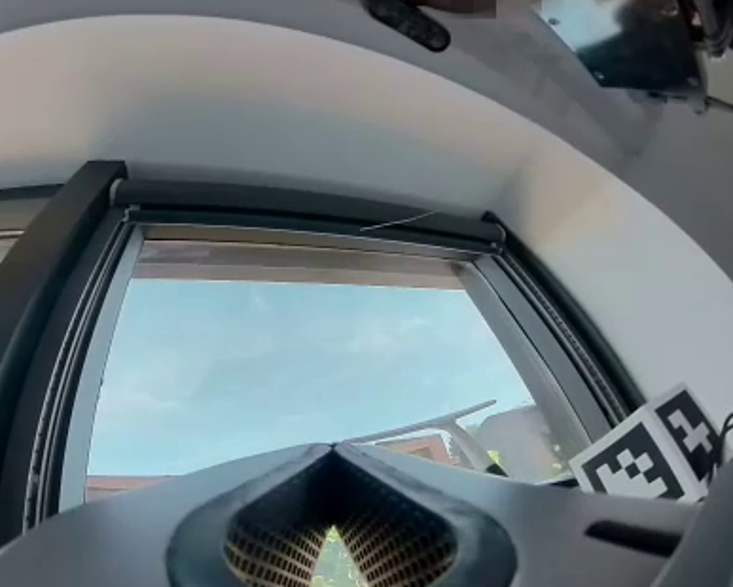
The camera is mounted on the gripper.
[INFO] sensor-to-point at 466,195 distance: 692 mm.
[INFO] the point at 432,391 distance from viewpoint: 538 mm.
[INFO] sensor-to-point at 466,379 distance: 591 mm.
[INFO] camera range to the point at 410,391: 515 mm.
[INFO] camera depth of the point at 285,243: 534 mm.
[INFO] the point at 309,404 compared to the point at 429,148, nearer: The point at 309,404.
